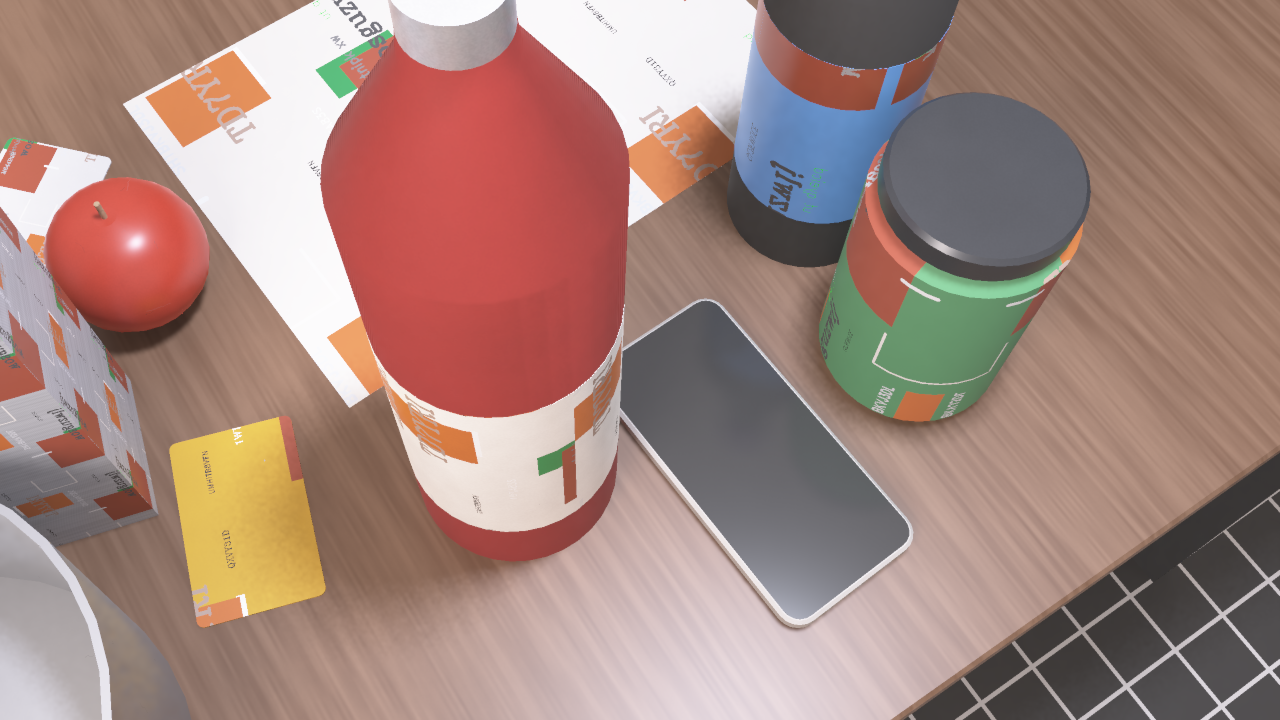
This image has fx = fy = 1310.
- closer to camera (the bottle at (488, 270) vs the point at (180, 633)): The bottle at (488, 270).
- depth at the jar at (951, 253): 47.5 centimeters.
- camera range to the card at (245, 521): 56.8 centimeters.
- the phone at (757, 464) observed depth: 57.9 centimeters.
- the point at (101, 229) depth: 55.7 centimeters.
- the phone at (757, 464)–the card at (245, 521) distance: 22.4 centimeters.
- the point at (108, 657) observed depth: 43.1 centimeters.
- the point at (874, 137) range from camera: 54.1 centimeters.
